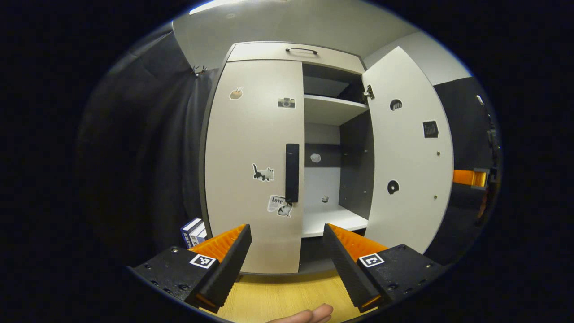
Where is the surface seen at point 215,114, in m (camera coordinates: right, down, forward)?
(-0.179, -0.141, 0.312)

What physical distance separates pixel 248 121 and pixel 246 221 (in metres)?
0.28

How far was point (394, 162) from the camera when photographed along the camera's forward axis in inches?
11.24

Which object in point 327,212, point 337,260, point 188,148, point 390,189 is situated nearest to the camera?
point 337,260

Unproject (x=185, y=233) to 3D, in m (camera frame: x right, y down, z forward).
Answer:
(-0.381, 0.301, 0.376)

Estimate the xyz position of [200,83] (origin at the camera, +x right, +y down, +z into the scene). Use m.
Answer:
(-0.598, -0.634, 0.716)

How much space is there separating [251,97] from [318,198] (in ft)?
1.84

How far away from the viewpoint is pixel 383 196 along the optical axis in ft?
1.06

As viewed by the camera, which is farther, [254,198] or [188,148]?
[188,148]

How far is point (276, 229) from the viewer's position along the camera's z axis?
328 mm

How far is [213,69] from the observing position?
0.73 meters

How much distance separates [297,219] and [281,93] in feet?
1.21

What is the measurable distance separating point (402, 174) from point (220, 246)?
0.37 metres

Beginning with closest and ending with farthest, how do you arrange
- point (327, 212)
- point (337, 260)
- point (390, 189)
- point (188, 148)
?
point (337, 260) < point (390, 189) < point (327, 212) < point (188, 148)

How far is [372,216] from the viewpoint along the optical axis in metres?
0.36

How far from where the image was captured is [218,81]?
12.50 inches

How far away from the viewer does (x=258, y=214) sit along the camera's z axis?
322 mm

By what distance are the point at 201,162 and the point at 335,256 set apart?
33.9 cm

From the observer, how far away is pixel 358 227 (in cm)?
37.2

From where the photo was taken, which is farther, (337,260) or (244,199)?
(244,199)

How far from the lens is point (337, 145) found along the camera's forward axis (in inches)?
25.56

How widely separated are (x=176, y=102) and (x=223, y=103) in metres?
0.58

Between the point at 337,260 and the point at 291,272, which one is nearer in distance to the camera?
the point at 337,260
